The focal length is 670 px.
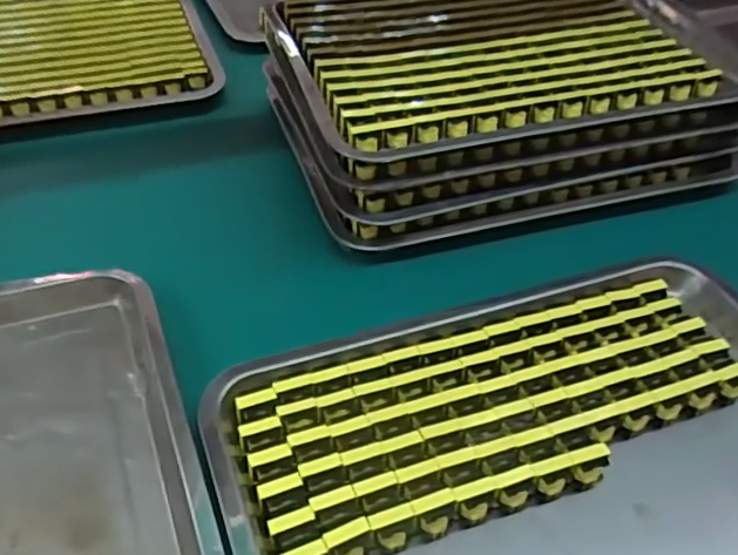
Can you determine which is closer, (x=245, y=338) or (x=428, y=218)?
(x=428, y=218)

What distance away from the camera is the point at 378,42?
0.611 meters

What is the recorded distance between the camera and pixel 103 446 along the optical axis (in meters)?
0.400

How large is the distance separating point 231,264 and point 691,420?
43.1cm

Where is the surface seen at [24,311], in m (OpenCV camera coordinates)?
(-0.246, 0.024, 0.468)

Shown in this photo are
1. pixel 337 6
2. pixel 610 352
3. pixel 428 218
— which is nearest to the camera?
pixel 610 352

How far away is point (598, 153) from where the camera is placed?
0.583 meters

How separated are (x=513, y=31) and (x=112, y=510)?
52.5 centimetres

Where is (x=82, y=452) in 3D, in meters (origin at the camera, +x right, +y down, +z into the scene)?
(-0.173, 0.106, 0.397)

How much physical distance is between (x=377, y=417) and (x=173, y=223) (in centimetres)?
36.1

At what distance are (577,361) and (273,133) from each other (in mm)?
400

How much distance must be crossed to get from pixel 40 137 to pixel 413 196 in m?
0.376

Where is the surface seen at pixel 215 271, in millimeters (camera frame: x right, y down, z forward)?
(-155, -6, 672)

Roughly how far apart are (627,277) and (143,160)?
459mm

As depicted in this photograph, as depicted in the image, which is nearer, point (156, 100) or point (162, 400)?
point (162, 400)

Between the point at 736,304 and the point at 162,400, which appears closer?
the point at 162,400

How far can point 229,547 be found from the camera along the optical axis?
34.0cm

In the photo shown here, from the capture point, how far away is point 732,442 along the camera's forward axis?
1.393 ft

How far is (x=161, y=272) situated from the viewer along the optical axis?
0.658 metres

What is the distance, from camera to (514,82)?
566mm

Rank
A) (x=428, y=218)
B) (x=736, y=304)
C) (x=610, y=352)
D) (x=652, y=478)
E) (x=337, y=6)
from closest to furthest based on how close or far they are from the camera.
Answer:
(x=652, y=478), (x=610, y=352), (x=736, y=304), (x=428, y=218), (x=337, y=6)

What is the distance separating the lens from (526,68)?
585mm

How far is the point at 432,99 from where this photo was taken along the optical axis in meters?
0.538
